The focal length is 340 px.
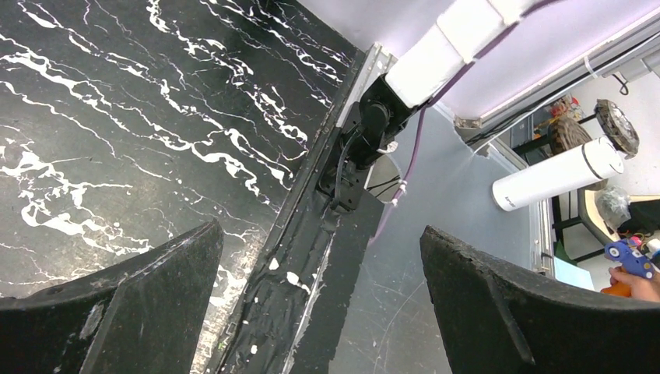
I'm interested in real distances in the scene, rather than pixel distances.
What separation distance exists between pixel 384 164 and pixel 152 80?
1.167 ft

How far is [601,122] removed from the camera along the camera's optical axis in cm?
187.4

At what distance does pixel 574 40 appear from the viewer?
1.889ft

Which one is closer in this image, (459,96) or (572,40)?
(572,40)

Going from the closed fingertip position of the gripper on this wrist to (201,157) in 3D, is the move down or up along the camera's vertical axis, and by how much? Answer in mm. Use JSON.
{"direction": "up", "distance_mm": 58}

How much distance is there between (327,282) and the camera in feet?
1.407

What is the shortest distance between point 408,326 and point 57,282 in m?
0.410

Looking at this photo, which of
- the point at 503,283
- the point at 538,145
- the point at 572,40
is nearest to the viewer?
the point at 503,283

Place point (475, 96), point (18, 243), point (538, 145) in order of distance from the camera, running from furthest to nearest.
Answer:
point (538, 145) → point (475, 96) → point (18, 243)

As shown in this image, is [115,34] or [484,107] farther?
[484,107]

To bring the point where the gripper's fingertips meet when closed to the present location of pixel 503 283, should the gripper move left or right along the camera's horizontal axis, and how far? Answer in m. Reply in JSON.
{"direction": "right", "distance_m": 0.046}

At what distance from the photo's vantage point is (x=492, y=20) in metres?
0.326

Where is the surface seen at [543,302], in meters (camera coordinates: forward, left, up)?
(0.066, -0.043, -0.022)

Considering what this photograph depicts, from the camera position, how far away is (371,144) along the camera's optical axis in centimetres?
46.5

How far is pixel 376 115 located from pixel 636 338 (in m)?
0.397

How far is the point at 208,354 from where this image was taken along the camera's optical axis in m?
0.331

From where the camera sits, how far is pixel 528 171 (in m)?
0.653

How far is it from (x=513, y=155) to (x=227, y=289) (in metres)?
0.770

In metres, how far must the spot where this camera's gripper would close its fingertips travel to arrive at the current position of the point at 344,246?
0.321

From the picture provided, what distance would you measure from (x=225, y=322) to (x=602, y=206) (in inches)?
87.66

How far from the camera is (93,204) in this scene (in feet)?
1.076

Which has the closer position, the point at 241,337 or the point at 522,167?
the point at 241,337

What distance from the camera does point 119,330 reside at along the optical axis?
77 mm

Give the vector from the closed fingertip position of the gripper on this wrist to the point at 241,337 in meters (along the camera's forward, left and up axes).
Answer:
(0.205, 0.085, -0.137)

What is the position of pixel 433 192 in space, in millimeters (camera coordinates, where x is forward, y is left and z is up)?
(611, -200, -3)

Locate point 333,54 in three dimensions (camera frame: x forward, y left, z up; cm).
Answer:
(61.1, -1.7, 24.7)

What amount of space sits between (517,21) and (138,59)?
1.392ft
